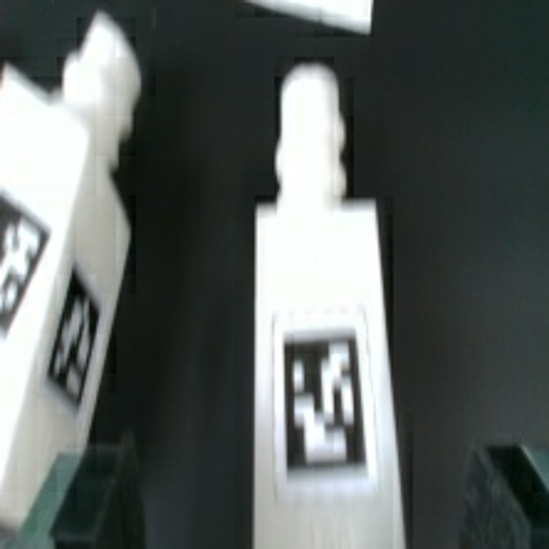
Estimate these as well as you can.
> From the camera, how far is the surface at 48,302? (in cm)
The depth is 11.0 centimeters.
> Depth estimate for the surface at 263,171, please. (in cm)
15.8 centimeters or so.
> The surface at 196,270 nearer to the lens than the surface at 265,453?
No
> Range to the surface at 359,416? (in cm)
I'd estimate 9.9 centimeters.
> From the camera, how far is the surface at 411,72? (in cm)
It's about 16.8 centimeters away.
